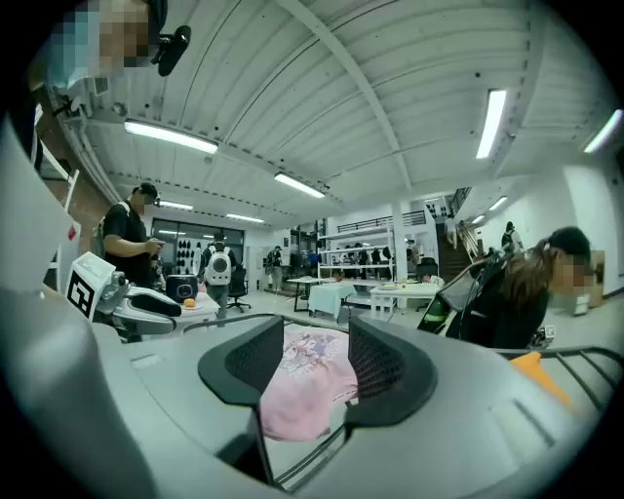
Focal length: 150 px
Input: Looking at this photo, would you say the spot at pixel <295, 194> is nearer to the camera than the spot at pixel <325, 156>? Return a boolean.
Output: False
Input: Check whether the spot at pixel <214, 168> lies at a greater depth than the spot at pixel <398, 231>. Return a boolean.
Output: False
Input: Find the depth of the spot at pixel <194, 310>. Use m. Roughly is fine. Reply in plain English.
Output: The spot at pixel <194, 310> appears at a camera distance of 0.8 m.
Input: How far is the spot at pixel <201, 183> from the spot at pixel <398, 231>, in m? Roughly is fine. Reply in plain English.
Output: Measured point to point, the spot at pixel <201, 183> and the spot at pixel <398, 231> are 4.7 m apart.
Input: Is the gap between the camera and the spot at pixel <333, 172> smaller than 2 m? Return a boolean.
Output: False
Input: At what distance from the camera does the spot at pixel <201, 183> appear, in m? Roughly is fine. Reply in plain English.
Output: The depth at the spot at pixel <201, 183> is 2.7 m.
